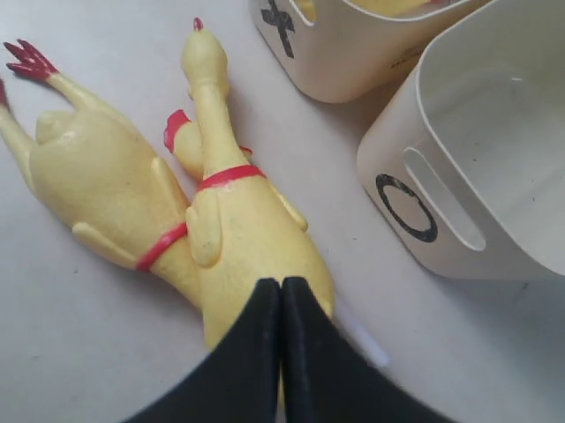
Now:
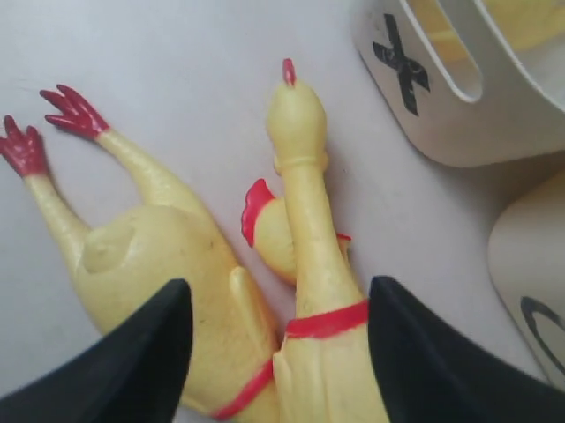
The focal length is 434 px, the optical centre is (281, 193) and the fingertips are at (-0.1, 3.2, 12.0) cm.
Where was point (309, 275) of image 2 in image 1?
[211, 152]
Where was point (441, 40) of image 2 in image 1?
out of view
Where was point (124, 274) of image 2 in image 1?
[66, 142]
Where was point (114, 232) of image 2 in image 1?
[59, 115]
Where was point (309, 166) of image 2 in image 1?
[212, 85]
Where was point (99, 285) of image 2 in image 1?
[47, 151]
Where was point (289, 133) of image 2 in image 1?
[196, 60]
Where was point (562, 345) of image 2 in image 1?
[403, 203]
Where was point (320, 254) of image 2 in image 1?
[218, 136]
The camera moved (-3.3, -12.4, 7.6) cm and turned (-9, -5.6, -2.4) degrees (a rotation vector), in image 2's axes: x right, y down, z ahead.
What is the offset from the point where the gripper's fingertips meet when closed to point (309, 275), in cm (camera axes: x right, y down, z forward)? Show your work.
Same point in image 1: (211, 152)
Lens distortion: small
With the camera's turn undone = (211, 152) rotated by (9, 5.6, 2.4) degrees = (256, 80)
Disparity in y = 80 - 275 = -195 px
Pixels from centre = 80 - 193 = -113 px
Depth = (focal length * move down - pixels from centre * move ahead) / disparity = (434 * (-12.4) - (-113) * 7.6) / (-195) = (-5381.6 - (-858.8)) / (-195) = -4522.8 / (-195) = 23.2 cm
Right of the camera = (x - centre x) * depth / focal length = (309 - 281) * 23.2 / 434 = 1.5 cm
Down from the camera = (y - centre y) * depth / focal length = (275 - 193) * 23.2 / 434 = 4.4 cm
From the fingertips = (right, down, depth) - fingertips = (1.5, 4.4, 23.2) - (-0.1, 3.2, 12.0) = (1.6, 1.2, 11.2) cm
Is that point where the fingertips would close? no
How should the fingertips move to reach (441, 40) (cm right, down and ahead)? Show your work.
Same point in image 1: out of view, so can't triangulate
Depth by eye: about 22.5 cm
Right of the camera = (x - centre x) * depth / focal length = (441 - 281) * 22.5 / 434 = 8.3 cm
Down from the camera = (y - centre y) * depth / focal length = (40 - 193) * 22.5 / 434 = -7.9 cm
From the fingertips = (right, down, depth) - fingertips = (8.3, -7.9, 22.5) - (-0.1, 3.2, 12.0) = (8.4, -11.1, 10.5) cm
Is that point where the fingertips would close? no
